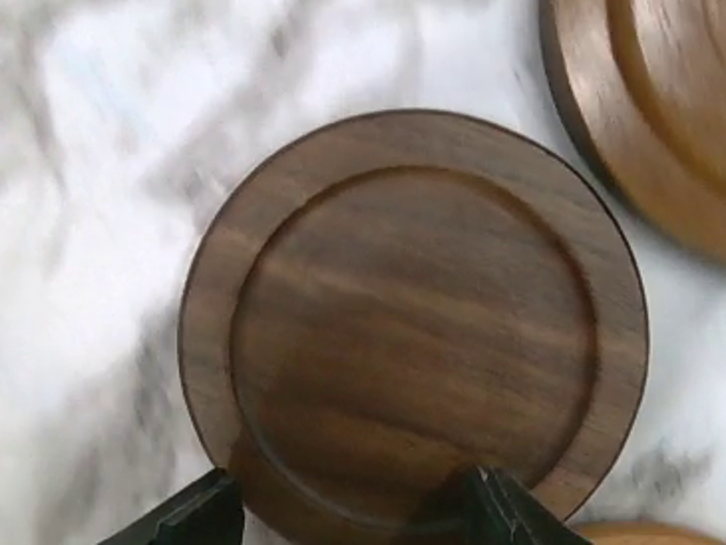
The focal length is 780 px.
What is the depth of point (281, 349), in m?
0.151
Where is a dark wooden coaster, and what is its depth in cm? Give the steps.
Pixel: (414, 297)
Edge pixels: (203, 439), (621, 234)
Span in pixels = √((621 − 203)² + (439 − 234)²) = 466 px
Actual span ≈ 8.9 cm
Distance from the camera = focal length × actual span / span in pixels = 780 × 8.9 / 466 = 14.9 cm
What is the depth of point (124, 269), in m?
0.154
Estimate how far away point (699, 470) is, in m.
0.158
